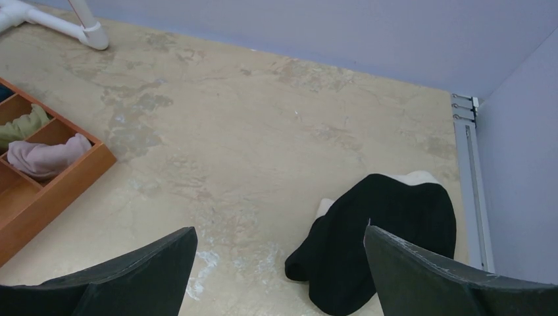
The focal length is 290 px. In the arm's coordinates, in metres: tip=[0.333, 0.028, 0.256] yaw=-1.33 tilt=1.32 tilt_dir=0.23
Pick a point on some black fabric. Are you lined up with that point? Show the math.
Black fabric: at (409, 210)
Spot straight below the gripper: (269, 300)
Gap right in the picture ≈ 0.192 m
Gap up in the picture ≈ 0.109 m
Picture right, in the arm's axes = (cos(yaw), sin(yaw)) = (cos(-1.33), sin(-1.33)) = (0.238, -0.971)
Picture up, in the arm's axes = (-sin(yaw), cos(yaw)) = (0.971, 0.238)
Move = gap right × picture right + gap up × picture up = 0.192 × (0.238, -0.971) + 0.109 × (0.971, 0.238) = (0.152, -0.160) m
Target = tip + move = (0.333, 0.028) + (0.152, -0.160) = (0.485, -0.132) m
Distance to move = √(0.152² + (-0.160)²) = 0.221 m
Lined up (within 0.02 m)? 0.221 ≥ 0.02, so no
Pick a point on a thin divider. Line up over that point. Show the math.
Thin divider: at (4, 162)
Spot straight below the gripper: (269, 300)
Gap right in the picture ≈ -0.347 m
Gap up in the picture ≈ 0.155 m
Picture right, in the arm's axes = (cos(yaw), sin(yaw)) = (cos(-1.33), sin(-1.33)) = (0.238, -0.971)
Picture up, in the arm's axes = (-sin(yaw), cos(yaw)) = (0.971, 0.238)
Move = gap right × picture right + gap up × picture up = -0.347 × (0.238, -0.971) + 0.155 × (0.971, 0.238) = (0.068, 0.374) m
Target = tip + move = (0.333, 0.028) + (0.068, 0.374) = (0.401, 0.402) m
Distance to move = √(0.068² + 0.374²) = 0.380 m
Lined up before moving (within 0.02 m)? 0.380 ≥ 0.02, so no
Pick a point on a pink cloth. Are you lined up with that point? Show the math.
Pink cloth: at (41, 160)
Spot straight below the gripper: (269, 300)
Gap right in the picture ≈ -0.309 m
Gap up in the picture ≈ 0.162 m
Picture right, in the arm's axes = (cos(yaw), sin(yaw)) = (cos(-1.33), sin(-1.33)) = (0.238, -0.971)
Picture up, in the arm's axes = (-sin(yaw), cos(yaw)) = (0.971, 0.238)
Move = gap right × picture right + gap up × picture up = -0.309 × (0.238, -0.971) + 0.162 × (0.971, 0.238) = (0.084, 0.339) m
Target = tip + move = (0.333, 0.028) + (0.084, 0.339) = (0.417, 0.367) m
Distance to move = √(0.084² + 0.339²) = 0.349 m
Lined up (within 0.02 m)? 0.349 ≥ 0.02, so no
